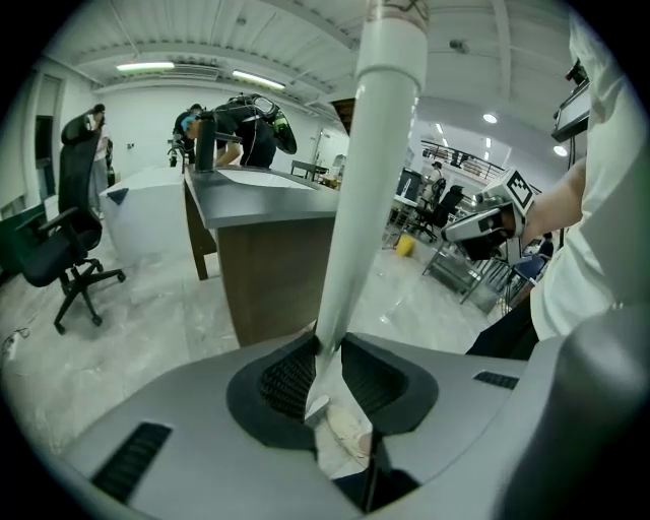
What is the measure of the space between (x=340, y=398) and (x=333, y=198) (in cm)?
86.3

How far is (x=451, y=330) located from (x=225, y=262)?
176.5cm

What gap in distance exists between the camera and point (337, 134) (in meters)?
4.823

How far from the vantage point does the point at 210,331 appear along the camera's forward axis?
66.0 cm

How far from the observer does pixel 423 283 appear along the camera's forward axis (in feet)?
5.604

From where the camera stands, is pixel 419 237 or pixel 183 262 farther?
pixel 419 237

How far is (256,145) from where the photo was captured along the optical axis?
3.353 feet

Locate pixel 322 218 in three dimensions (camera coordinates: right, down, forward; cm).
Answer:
(-0.8, -8.7, 33.6)

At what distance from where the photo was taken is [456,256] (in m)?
1.732

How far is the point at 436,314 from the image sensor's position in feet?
4.211

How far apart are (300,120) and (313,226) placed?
5.562 metres

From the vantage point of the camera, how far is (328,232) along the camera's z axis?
38.6 cm

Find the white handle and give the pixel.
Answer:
[371, 184]

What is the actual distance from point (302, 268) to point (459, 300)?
89.34 inches

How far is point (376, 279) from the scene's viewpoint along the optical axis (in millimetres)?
1512

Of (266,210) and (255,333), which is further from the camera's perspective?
(255,333)

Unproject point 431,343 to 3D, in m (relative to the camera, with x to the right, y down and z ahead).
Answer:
(0.821, 0.672, 0.971)

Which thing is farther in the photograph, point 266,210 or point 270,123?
point 270,123
